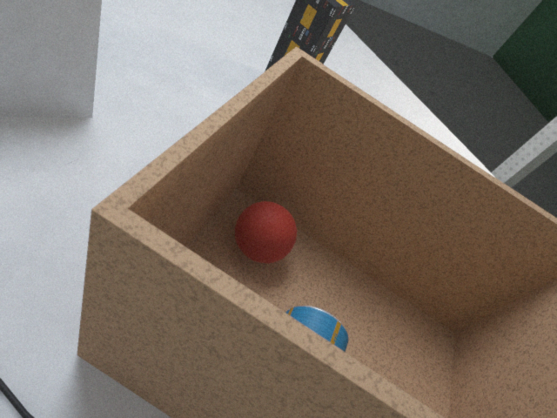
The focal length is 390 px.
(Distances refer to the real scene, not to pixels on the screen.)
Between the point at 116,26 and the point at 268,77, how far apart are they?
48.2 cm

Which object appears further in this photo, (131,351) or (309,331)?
(131,351)

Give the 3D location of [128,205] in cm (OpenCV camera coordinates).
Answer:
(-8.1, -0.2, 20.8)

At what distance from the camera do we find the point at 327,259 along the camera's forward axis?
543 millimetres

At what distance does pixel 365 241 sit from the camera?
0.519 meters

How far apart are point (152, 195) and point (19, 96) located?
352mm

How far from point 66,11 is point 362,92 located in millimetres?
326

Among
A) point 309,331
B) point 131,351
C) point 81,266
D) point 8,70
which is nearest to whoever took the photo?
point 309,331

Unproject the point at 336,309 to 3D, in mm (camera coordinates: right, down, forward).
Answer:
(74, 129, 496)

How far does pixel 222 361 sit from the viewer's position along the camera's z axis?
0.243 m

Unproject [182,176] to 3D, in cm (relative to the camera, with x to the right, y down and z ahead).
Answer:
(-6.6, -2.2, 26.6)

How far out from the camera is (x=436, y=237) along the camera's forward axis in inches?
18.58

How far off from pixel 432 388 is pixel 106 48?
0.698 meters

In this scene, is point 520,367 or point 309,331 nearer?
point 309,331

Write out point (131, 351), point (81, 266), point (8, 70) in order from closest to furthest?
point (131, 351) < point (81, 266) < point (8, 70)

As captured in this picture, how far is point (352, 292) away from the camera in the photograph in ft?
1.721

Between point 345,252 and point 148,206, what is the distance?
0.360 meters

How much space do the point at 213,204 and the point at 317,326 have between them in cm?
18.3

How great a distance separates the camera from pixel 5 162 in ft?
1.441

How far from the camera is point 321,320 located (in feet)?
1.273

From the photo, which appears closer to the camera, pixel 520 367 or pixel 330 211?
pixel 520 367

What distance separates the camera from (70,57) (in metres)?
0.453

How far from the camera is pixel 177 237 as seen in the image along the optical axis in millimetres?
377
